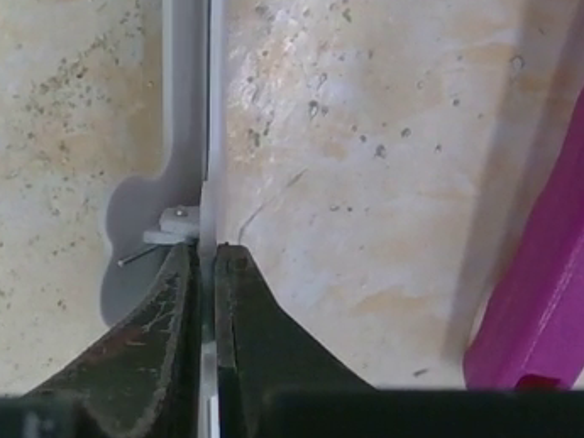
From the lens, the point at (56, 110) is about 6 inches away.
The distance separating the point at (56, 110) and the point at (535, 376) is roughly 5 inches.
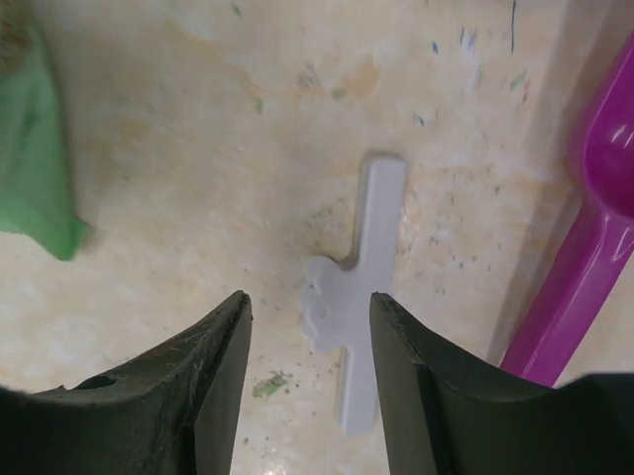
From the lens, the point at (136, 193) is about 8 inches away.
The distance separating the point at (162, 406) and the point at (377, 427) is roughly 8 inches.
